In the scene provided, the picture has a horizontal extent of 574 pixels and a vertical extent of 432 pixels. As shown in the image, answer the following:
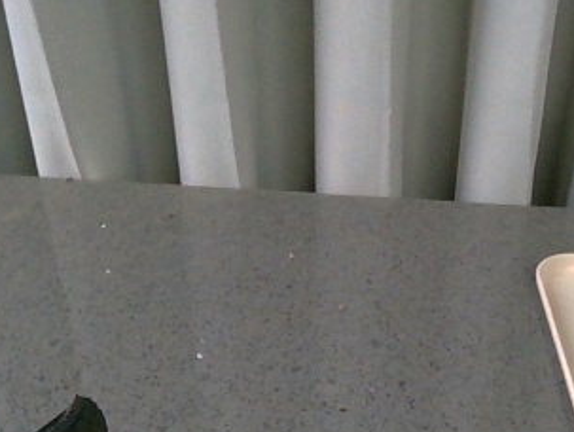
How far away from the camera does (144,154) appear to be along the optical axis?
2.535 ft

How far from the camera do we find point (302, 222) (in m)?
0.667

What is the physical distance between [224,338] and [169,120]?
11.54 inches

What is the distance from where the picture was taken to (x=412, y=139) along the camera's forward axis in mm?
707

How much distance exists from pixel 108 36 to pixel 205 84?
4.07 inches

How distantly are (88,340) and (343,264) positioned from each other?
20.4 centimetres

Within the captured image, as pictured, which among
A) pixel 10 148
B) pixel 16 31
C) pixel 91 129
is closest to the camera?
pixel 16 31

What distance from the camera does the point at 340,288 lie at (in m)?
0.568

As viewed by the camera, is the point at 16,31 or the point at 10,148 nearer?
the point at 16,31

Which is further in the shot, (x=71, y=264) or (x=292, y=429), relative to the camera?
(x=71, y=264)

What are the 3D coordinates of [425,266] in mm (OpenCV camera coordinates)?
(111, 40, 596)

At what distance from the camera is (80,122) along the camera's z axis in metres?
0.715

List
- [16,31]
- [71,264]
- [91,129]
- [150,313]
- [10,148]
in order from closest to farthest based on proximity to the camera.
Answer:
[150,313] < [71,264] < [16,31] < [91,129] < [10,148]

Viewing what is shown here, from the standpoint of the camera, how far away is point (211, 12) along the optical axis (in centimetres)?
63.3

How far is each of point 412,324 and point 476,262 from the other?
0.349ft

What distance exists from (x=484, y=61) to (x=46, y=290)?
401 millimetres

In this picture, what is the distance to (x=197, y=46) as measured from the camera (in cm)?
65.5

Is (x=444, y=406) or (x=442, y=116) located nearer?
(x=444, y=406)

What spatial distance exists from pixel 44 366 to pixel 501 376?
0.295 metres

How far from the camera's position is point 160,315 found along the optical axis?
1.780 feet

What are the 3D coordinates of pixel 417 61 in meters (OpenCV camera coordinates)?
(0.116, -0.135, 0.671)

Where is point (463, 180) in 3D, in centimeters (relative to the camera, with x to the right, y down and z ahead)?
(16.8, -3.3, 71.6)

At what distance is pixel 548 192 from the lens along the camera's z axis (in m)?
0.724
